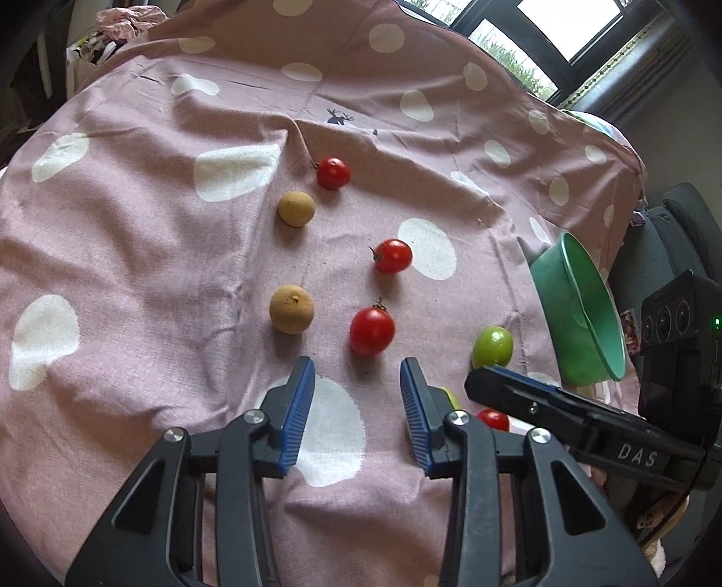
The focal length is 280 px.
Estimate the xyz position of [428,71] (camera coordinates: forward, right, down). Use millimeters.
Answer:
(380, 124, -419)

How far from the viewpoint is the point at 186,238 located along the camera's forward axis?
0.465 ft

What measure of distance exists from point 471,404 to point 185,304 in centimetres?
20.6

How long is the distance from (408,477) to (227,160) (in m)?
0.229

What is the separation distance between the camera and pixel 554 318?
238 millimetres

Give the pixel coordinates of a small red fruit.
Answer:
(494, 420)

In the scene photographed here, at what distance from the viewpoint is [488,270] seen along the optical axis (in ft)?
0.883

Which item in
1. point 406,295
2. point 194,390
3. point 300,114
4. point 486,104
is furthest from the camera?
point 486,104

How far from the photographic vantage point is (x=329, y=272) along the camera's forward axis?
193 millimetres

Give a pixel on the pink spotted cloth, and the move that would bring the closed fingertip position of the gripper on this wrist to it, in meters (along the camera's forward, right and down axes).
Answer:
(135, 225), offset (-0.002, -0.145, -0.080)

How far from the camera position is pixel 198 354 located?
10.8cm

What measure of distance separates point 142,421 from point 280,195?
17.4 cm

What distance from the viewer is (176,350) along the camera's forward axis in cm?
11.0

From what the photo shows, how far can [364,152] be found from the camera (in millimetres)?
240

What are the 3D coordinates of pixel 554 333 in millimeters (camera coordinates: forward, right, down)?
(239, 202, 40)

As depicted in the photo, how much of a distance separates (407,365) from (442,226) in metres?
0.209

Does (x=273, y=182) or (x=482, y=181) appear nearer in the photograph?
(x=273, y=182)

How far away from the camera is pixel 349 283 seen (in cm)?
19.6

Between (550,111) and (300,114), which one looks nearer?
(300,114)
